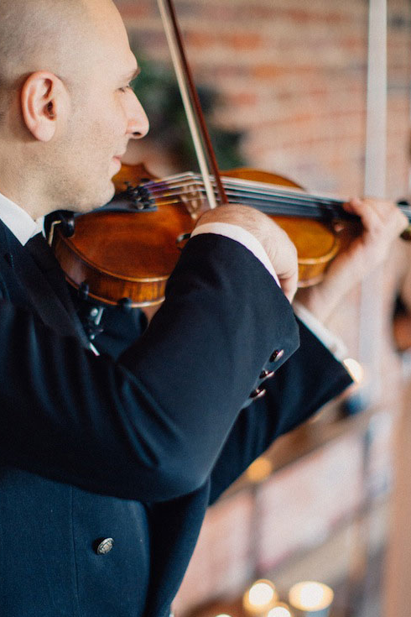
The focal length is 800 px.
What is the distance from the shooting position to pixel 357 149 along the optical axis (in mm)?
3169

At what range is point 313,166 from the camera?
9.53 ft

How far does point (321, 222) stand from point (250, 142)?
1.35 m

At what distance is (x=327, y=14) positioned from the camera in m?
2.91

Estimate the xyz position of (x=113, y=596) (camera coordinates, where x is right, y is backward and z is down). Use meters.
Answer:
(-0.11, -0.95, 0.35)

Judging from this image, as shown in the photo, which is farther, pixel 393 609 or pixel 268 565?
pixel 268 565

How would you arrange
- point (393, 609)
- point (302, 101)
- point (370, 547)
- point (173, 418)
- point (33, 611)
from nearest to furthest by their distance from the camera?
1. point (173, 418)
2. point (33, 611)
3. point (393, 609)
4. point (302, 101)
5. point (370, 547)

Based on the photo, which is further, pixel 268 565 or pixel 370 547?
pixel 370 547

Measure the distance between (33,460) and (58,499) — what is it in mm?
165

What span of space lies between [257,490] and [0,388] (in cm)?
223

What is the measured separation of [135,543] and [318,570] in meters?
2.32

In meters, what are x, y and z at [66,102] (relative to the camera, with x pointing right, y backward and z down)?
(-0.15, -0.89, -0.22)

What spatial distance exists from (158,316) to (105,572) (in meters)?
0.36

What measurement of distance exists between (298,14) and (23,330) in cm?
231

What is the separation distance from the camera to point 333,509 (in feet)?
10.8

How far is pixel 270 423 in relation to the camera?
3.89 feet

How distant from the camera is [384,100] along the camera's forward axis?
3.29 meters

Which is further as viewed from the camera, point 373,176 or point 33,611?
point 373,176

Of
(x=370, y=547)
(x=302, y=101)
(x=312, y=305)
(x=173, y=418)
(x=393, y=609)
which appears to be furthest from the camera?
(x=370, y=547)

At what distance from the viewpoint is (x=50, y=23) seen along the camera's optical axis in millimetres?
874

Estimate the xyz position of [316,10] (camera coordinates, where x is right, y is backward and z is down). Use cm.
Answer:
(38, -285, -102)

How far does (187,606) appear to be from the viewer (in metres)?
2.63

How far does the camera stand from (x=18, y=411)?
2.35ft
